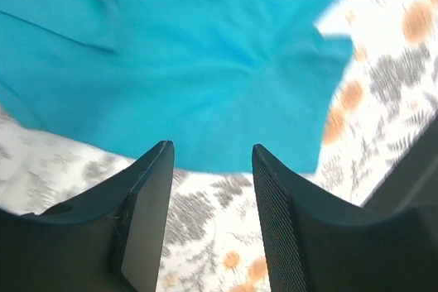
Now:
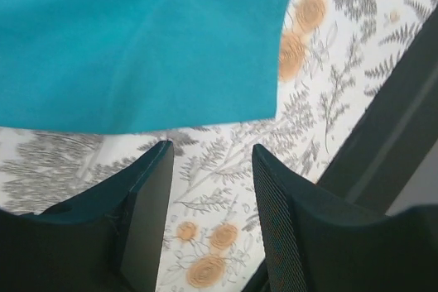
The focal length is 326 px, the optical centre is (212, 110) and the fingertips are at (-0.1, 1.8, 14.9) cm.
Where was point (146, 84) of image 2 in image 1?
[227, 136]
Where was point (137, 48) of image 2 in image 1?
[227, 110]
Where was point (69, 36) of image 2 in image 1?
[183, 96]
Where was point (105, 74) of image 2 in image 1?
[201, 125]
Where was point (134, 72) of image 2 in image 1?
[221, 126]
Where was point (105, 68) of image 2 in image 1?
[202, 121]
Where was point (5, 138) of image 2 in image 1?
[118, 164]
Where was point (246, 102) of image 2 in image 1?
[295, 158]
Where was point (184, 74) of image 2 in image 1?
[255, 132]
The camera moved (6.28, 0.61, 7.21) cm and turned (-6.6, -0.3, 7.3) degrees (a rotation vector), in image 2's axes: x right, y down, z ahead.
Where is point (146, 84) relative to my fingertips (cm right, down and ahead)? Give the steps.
In image 1: (227, 136)
Lens distortion: small
Without the rotation = (227, 136) rotated by (6.6, 0.3, -7.3) degrees = (229, 96)
Disparity in x = 229 - 146 = 83 px
Pixels from centre = 229 - 212 = 17 px
Depth = (focal length * move right - pixels from centre * move ahead) / disparity = (326 * 6.28 - 17 * 7.21) / 83 = (2047.28 - 122.57) / 83 = 1924.71 / 83 = 23.2 cm
Right of the camera = (x - centre x) * depth / focal length = (146 - 212) * 23.2 / 326 = -4.7 cm
Down from the camera = (y - centre y) * depth / focal length = (84 - 110) * 23.2 / 326 = -1.9 cm
From the fingertips = (right, down, depth) - fingertips = (-4.7, -1.9, 23.2) - (-0.1, 1.8, 14.9) = (-4.6, -3.7, 8.3) cm
Between the fingers? no
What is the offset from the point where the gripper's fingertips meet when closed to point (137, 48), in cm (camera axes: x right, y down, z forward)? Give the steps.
In image 1: (227, 110)
Lens distortion: small
Without the rotation = (227, 110) rotated by (6.6, 0.3, -7.3) degrees = (226, 70)
Disparity in x = 226 - 137 = 89 px
Pixels from centre = 226 - 212 = 14 px
Depth = (focal length * move right - pixels from centre * move ahead) / disparity = (326 * 6.28 - 14 * 7.21) / 89 = (2047.28 - 100.94) / 89 = 1946.34 / 89 = 21.9 cm
Right of the camera = (x - centre x) * depth / focal length = (137 - 212) * 21.9 / 326 = -5.0 cm
Down from the camera = (y - centre y) * depth / focal length = (48 - 110) * 21.9 / 326 = -4.2 cm
From the fingertips = (right, down, depth) - fingertips = (-5.0, -4.2, 21.9) - (-0.1, 1.8, 14.9) = (-4.9, -6.0, 7.0) cm
Between the fingers? no
